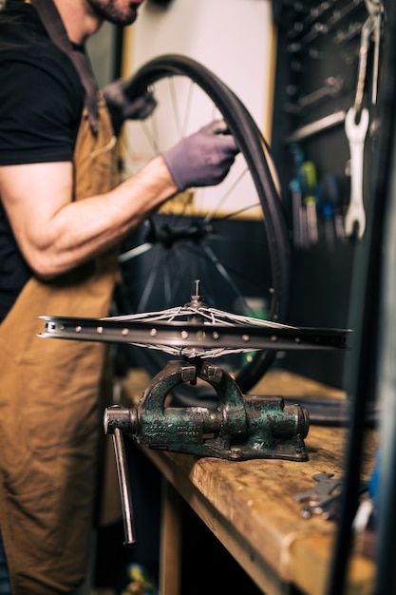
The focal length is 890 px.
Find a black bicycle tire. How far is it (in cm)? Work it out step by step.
Location: (257, 174)
Opposite edges: (189, 57), (274, 354)
Size in the image = sqrt((274 - 189)**2 + (354 - 57)**2) = 309 px
Physical size ~ 55.4 cm
Distance = focal length * physical size / size in the image = 890 * 55.4 / 309 = 159.6 cm
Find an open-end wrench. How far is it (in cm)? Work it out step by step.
Location: (356, 170)
Opposite edges: (355, 109), (359, 239)
Size in the image = sqrt((359 - 355)**2 + (239 - 109)**2) = 130 px
Physical size ~ 27.6 cm
Distance = focal length * physical size / size in the image = 890 * 27.6 / 130 = 189.0 cm
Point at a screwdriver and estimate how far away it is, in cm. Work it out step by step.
Location: (310, 198)
Opposite edges: (307, 162), (313, 242)
Size in the image = sqrt((313 - 307)**2 + (242 - 162)**2) = 80 px
Physical size ~ 21.5 cm
Distance = focal length * physical size / size in the image = 890 * 21.5 / 80 = 239.2 cm
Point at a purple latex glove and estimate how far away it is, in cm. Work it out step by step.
Location: (202, 157)
Opposite edges: (173, 178), (232, 136)
Size in the image = sqrt((232 - 173)**2 + (178 - 136)**2) = 72 px
Physical size ~ 13.4 cm
Distance = focal length * physical size / size in the image = 890 * 13.4 / 72 = 165.6 cm
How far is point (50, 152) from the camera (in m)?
1.597
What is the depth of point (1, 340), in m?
1.680
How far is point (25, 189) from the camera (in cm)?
158.8
